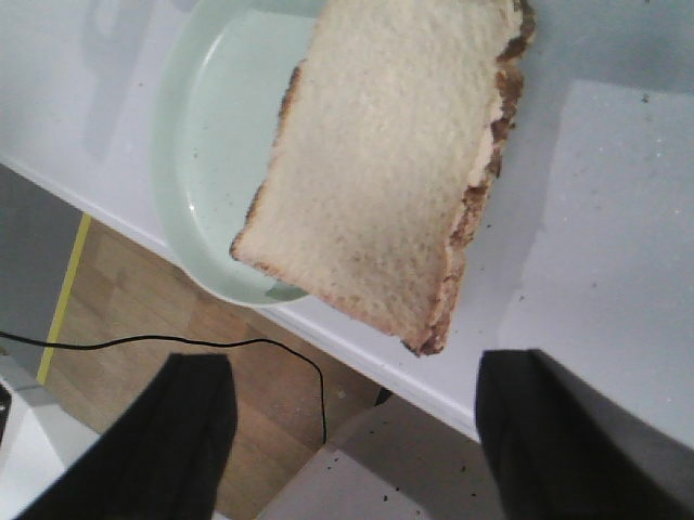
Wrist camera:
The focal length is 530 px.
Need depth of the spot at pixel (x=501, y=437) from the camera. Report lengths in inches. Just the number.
3.8
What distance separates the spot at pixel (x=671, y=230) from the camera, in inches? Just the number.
7.4
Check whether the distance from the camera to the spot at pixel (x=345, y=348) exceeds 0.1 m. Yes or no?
Yes.
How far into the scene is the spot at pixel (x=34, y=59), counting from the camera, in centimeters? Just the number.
45.5
